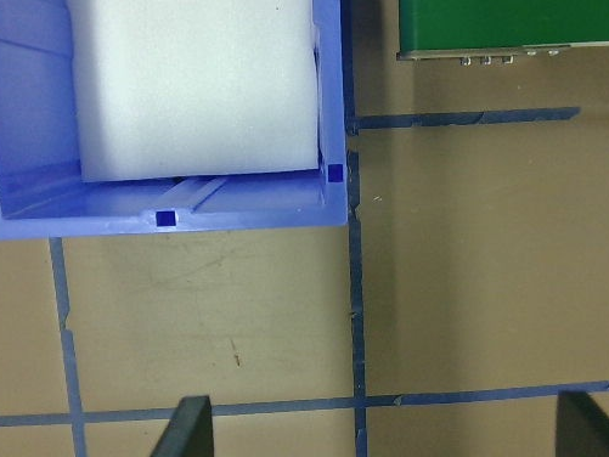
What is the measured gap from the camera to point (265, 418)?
1.628 ft

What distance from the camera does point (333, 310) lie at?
18.64 inches

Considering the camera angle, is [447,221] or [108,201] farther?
[447,221]

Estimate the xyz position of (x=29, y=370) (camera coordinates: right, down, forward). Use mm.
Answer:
(-231, 119, 492)

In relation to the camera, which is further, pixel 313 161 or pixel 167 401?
pixel 167 401

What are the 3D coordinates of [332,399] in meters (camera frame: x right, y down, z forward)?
(0.024, 0.147, 0.490)

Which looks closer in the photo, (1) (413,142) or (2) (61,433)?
(1) (413,142)

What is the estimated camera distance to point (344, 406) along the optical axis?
492 millimetres

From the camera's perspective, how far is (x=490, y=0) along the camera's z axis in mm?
351

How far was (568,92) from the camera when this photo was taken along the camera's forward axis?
429mm

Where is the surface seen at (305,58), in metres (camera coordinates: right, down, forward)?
(0.001, -0.121, 0.397)

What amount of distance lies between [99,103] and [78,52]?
0.123 feet

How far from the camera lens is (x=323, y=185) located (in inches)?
12.66

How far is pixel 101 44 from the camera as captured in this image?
398 millimetres

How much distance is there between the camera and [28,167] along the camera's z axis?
1.143 ft

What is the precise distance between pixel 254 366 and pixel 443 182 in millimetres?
221

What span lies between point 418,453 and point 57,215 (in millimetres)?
360

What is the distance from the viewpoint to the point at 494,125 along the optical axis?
0.436 m

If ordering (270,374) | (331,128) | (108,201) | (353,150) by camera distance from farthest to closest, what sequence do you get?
1. (270,374)
2. (353,150)
3. (108,201)
4. (331,128)

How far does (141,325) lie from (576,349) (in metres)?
0.370

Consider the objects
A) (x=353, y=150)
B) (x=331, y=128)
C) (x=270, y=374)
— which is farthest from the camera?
(x=270, y=374)

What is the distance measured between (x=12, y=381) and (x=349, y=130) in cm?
35.3

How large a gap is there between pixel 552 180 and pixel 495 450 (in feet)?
0.798
